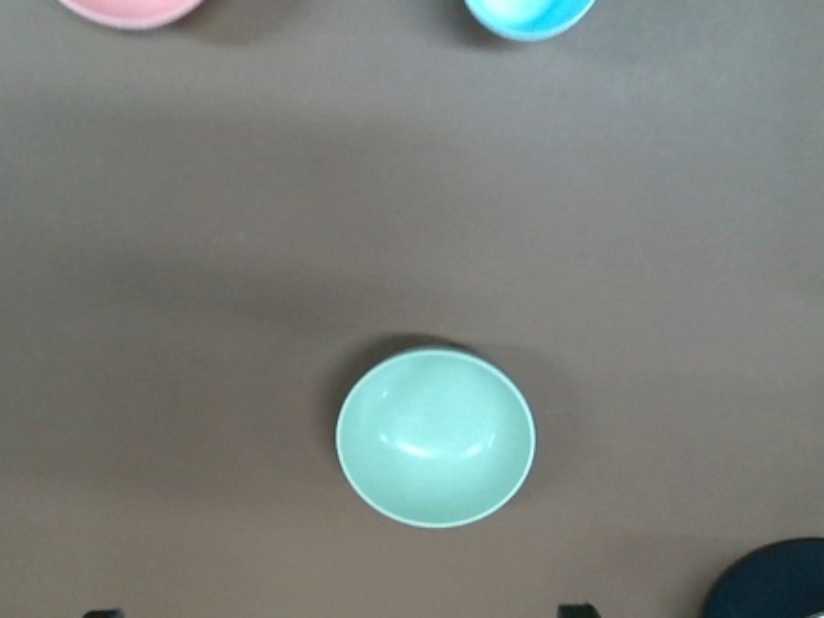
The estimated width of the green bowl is 6 inches.
